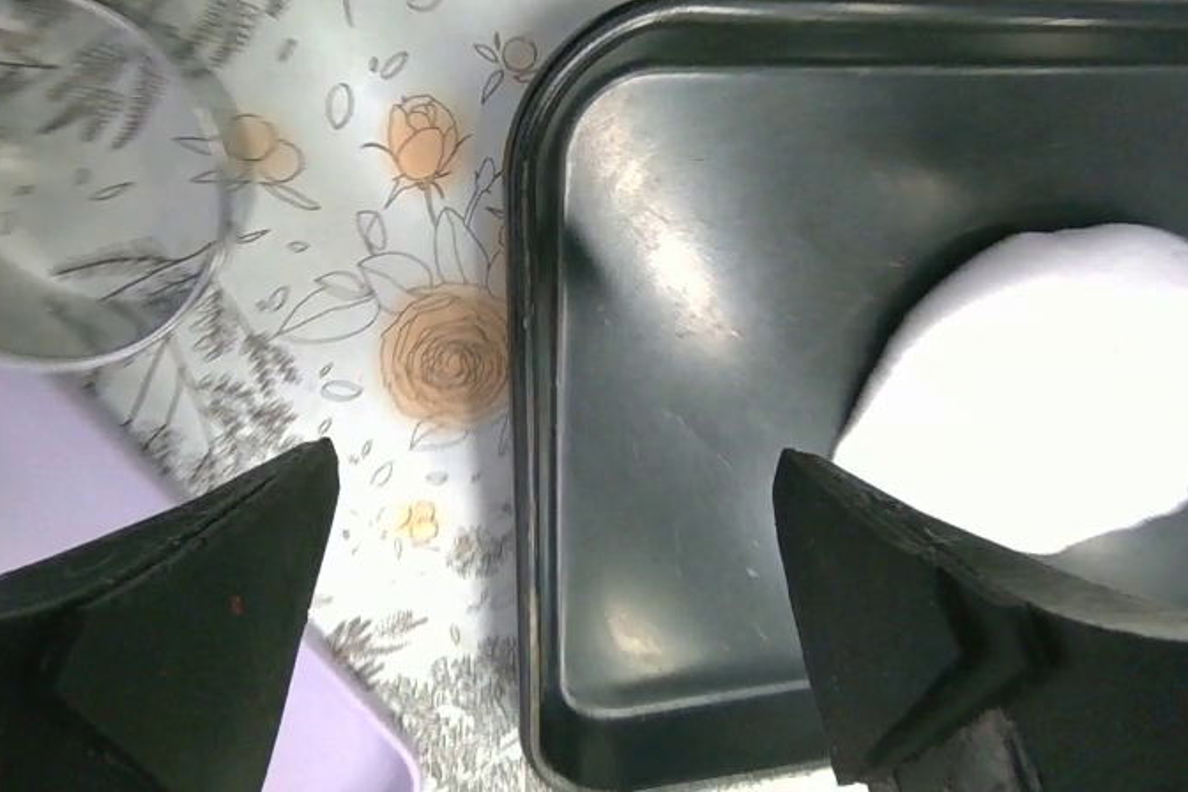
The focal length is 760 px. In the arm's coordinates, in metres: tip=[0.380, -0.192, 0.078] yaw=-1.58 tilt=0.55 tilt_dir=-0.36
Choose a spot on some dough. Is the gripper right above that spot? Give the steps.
Dough: pixel (1059, 377)
Spot straight below the gripper: (521, 390)
Error right in the picture ≈ 0.162 m
Error up in the picture ≈ -0.009 m
Picture right, in the arm's axes = (cos(yaw), sin(yaw)) = (cos(-1.58), sin(-1.58)) = (-0.009, -1.000)
Picture up, in the arm's axes = (-sin(yaw), cos(yaw)) = (1.000, -0.009)
Move = error right × picture right + error up × picture up = 0.162 × (-0.009, -1.000) + (-0.009) × (1.000, -0.009) = (-0.010, -0.162) m
Target = tip + move = (0.380, -0.192) + (-0.010, -0.162) = (0.370, -0.354) m
Length of the move = √((-0.010)² + (-0.162)²) = 0.162 m
Lined up (within 0.02 m)? 0.162 ≥ 0.02, so no
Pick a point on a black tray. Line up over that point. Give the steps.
Black tray: pixel (778, 151)
Spot straight below the gripper: (521, 390)
Error right in the picture ≈ 0.069 m
Error up in the picture ≈ 0.056 m
Picture right, in the arm's axes = (cos(yaw), sin(yaw)) = (cos(-1.58), sin(-1.58)) = (-0.009, -1.000)
Picture up, in the arm's axes = (-sin(yaw), cos(yaw)) = (1.000, -0.009)
Move = error right × picture right + error up × picture up = 0.069 × (-0.009, -1.000) + 0.056 × (1.000, -0.009) = (0.055, -0.070) m
Target = tip + move = (0.380, -0.192) + (0.055, -0.070) = (0.435, -0.262) m
Length of the move = √(0.055² + (-0.070)²) = 0.089 m
Already lined up (within 0.02 m)? 0.089 ≥ 0.02, so no
